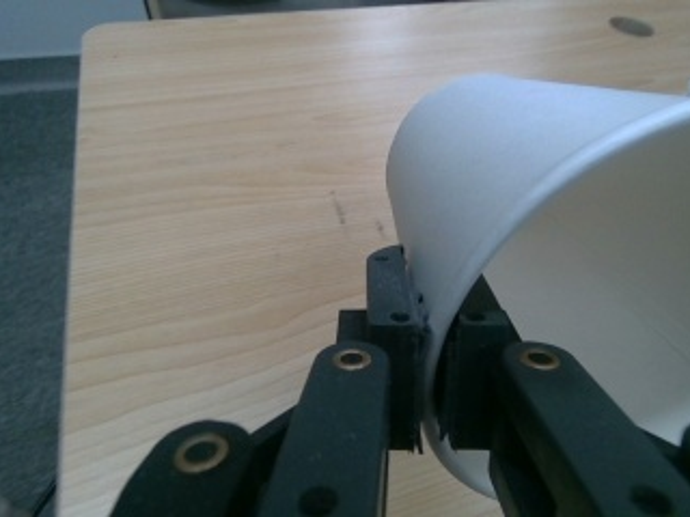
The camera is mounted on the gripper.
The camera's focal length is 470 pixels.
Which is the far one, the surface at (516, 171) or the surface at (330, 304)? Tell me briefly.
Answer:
Farther: the surface at (330, 304)
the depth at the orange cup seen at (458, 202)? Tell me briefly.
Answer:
I don't see any orange cup in this image.
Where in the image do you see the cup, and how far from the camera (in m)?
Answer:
(622, 259), 0.159 m
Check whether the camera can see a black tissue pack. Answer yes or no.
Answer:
no
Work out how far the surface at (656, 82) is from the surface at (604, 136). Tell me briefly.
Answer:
About 0.458 m apart.
